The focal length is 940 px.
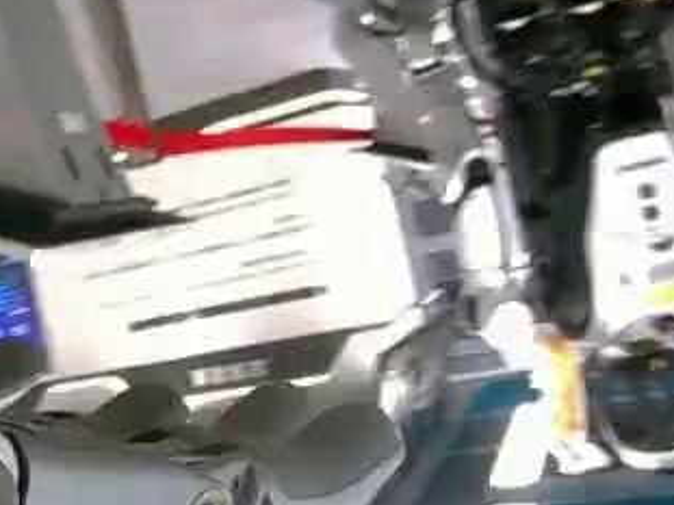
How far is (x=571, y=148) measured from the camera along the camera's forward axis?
195.7 cm

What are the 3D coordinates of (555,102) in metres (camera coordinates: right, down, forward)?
(0.427, -0.303, 1.976)

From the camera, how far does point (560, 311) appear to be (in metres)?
1.966

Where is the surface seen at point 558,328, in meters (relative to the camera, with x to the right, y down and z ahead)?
(0.421, 0.144, 1.982)

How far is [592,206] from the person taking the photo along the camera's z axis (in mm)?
1883

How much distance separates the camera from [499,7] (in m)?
1.929

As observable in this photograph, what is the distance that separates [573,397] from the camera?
202.8 centimetres

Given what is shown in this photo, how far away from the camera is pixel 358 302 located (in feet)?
25.254

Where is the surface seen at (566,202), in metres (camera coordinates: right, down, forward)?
(0.434, -0.101, 1.937)

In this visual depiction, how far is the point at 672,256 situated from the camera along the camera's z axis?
1.921 metres

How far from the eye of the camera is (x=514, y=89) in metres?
1.967

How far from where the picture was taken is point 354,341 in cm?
771.2
